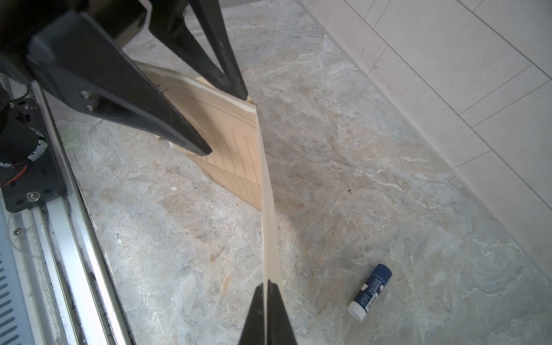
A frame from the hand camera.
- The letter at (236, 134) or the glue stick at (370, 291): which one is nearer the camera?
- The letter.
- Let me know whether the spot at pixel (264, 326) is farther from the camera than 10 centimetres.
- No.
- How far back from the lens is the spot at pixel (234, 82)?
- 13.1 centimetres.
